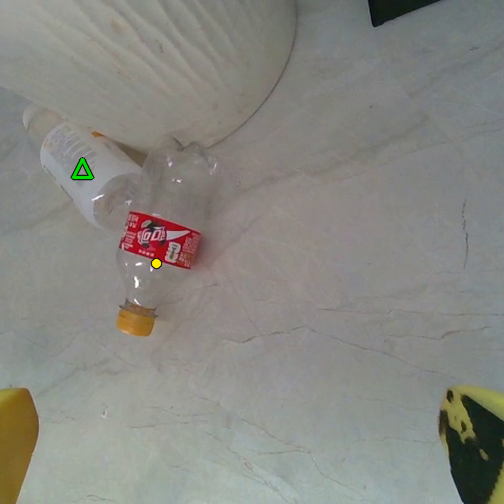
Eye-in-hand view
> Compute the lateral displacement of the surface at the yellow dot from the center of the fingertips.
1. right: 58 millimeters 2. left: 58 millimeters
2
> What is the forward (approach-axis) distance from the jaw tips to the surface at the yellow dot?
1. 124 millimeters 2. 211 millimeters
2
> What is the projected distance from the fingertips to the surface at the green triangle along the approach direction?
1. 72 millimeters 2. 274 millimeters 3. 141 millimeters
2
